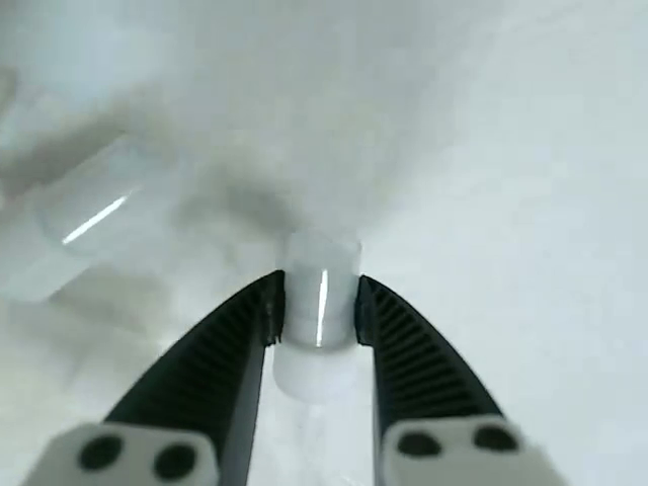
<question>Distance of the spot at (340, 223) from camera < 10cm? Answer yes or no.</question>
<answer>no</answer>
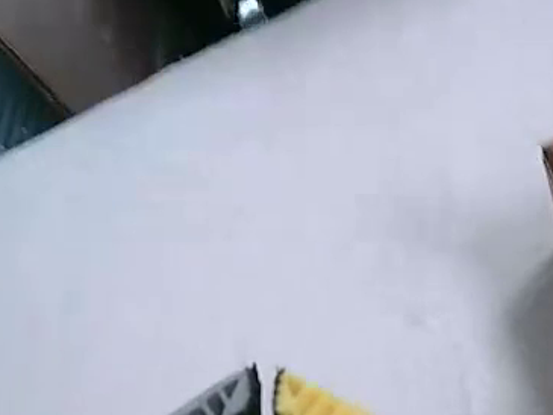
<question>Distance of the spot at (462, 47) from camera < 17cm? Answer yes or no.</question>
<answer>no</answer>
